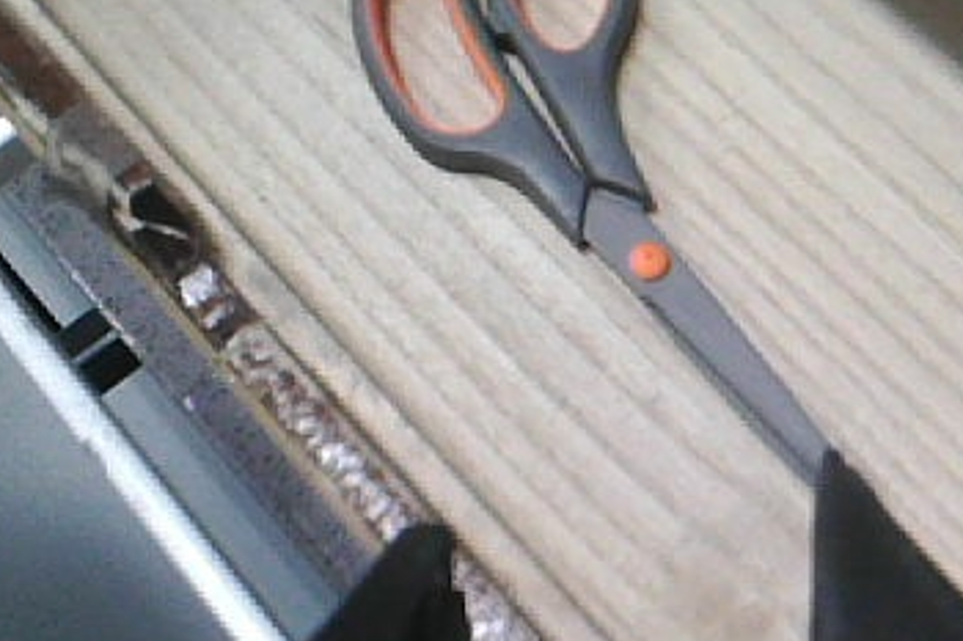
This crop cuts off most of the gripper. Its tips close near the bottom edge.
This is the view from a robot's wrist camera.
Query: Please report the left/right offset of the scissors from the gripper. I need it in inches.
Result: 0.7 left
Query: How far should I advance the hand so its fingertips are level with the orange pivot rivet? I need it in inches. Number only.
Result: 7.9
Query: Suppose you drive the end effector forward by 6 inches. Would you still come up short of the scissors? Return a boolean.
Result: true
